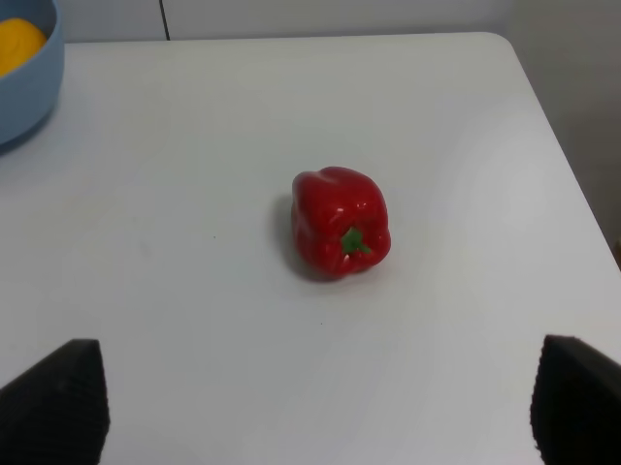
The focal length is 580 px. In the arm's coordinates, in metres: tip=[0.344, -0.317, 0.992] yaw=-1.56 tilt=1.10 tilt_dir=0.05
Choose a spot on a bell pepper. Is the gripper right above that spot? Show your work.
Bell pepper: pixel (340, 221)
Where the gripper would land: below the picture
Gap right in the picture ≈ 0.002 m
Gap up in the picture ≈ 0.226 m
Picture right, in the arm's axes = (cos(yaw), sin(yaw)) = (cos(-1.56), sin(-1.56)) = (0.011, -1.000)
Picture up, in the arm's axes = (-sin(yaw), cos(yaw)) = (1.000, 0.011)
Move = gap right × picture right + gap up × picture up = 0.002 × (0.011, -1.000) + 0.226 × (1.000, 0.011) = (0.226, 0.000) m
Target = tip + move = (0.344, -0.317) + (0.226, 0.000) = (0.570, -0.317) m
Distance to move = √(0.226² + 0.000²) = 0.226 m
Lined up (within 0.02 m)? 0.226 ≥ 0.02, so no
